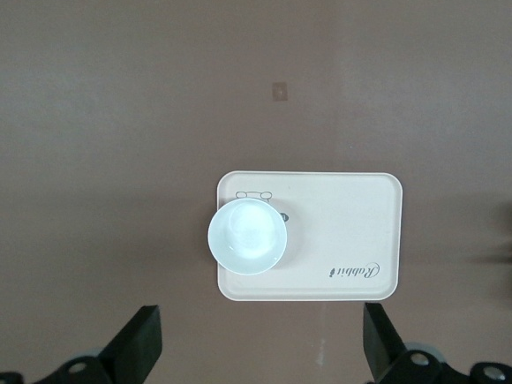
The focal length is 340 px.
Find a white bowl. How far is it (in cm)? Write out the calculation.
Position in the image: (248, 229)
Edges: (208, 236), (286, 236)
Span in the image = 286 - 208 = 78 px
Actual span ≈ 11.8 cm
Depth = focal length × actual span / span in the image = 340 × 11.8 / 78 = 51.4 cm
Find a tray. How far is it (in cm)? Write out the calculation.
Position in the image: (342, 216)
Edges: (309, 172), (309, 300)
Span in the image = 300 - 172 = 128 px
Actual span ≈ 22.0 cm
Depth = focal length × actual span / span in the image = 340 × 22.0 / 128 = 58.4 cm
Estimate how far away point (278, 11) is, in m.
0.54
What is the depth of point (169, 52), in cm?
53.9
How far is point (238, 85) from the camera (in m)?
0.55
